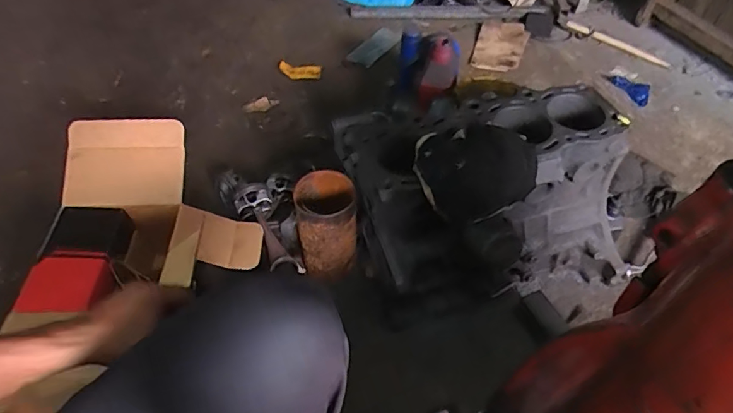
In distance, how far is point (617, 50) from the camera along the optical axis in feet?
4.26

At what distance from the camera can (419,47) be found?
1.02 metres

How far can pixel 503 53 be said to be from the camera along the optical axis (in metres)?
1.29

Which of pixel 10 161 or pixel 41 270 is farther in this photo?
pixel 10 161

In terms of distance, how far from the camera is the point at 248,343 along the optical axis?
1.134 feet

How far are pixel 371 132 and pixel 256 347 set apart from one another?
0.44m

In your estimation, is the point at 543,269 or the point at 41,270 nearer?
the point at 41,270

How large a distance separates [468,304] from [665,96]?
0.77m

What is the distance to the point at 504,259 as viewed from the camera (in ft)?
2.29

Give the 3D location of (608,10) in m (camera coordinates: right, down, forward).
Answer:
(0.686, -0.556, 1.410)

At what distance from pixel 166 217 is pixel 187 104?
20.29 inches

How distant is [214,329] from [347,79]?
3.404ft

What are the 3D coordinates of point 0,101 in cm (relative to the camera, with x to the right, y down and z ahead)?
(-93.4, -26.6, 122.0)

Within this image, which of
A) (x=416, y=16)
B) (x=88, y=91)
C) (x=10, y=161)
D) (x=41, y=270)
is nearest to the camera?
(x=41, y=270)

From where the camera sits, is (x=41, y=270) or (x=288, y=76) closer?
(x=41, y=270)

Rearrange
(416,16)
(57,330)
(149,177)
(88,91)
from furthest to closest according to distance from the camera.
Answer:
(416,16) → (88,91) → (149,177) → (57,330)

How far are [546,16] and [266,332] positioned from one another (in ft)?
4.24

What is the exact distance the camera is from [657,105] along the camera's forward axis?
1.16 meters

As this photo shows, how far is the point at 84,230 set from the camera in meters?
0.82

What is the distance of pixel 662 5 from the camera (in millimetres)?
1303

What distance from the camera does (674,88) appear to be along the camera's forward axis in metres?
1.20

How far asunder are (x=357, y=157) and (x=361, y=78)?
0.61 m

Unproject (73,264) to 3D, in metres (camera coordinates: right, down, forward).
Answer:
(-0.443, 0.087, 0.724)
